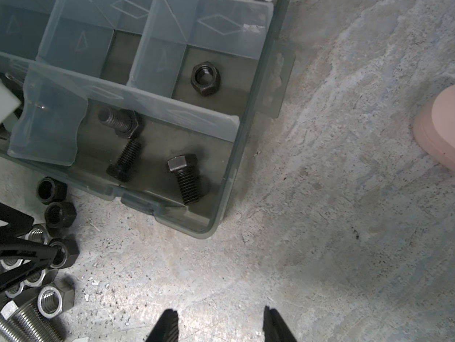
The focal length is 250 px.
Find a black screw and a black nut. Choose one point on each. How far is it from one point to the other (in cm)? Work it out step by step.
Black screw: at (117, 171), depth ~ 18.8 cm
Black nut: at (205, 73), depth ~ 19.9 cm
Difference in the image plane ~ 9.9 cm
Depth difference = 19.9 - 18.8 = 1.1 cm
Total distance = sqrt(difference in the image plane**2 + depth difference**2) = sqrt(9.9**2 + 1.1**2) = 10.0 cm
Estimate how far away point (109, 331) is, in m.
0.20
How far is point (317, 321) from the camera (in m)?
0.17
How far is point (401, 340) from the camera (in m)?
0.16
